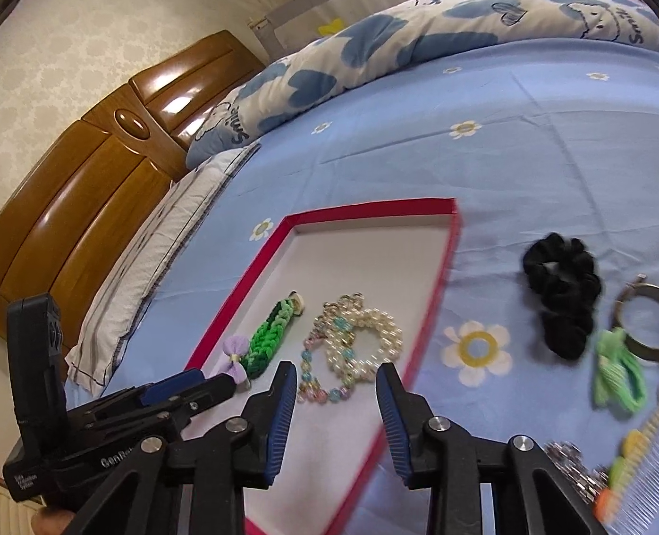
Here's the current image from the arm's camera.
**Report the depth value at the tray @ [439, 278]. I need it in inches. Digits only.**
7.3

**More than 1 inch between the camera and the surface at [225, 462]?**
Yes

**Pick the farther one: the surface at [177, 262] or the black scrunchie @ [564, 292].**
surface at [177, 262]

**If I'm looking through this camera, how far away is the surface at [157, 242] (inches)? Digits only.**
22.4

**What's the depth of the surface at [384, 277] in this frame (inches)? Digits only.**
9.5

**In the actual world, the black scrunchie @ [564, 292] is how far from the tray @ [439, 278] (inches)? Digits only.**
3.4

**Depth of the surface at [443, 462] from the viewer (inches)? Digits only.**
2.3

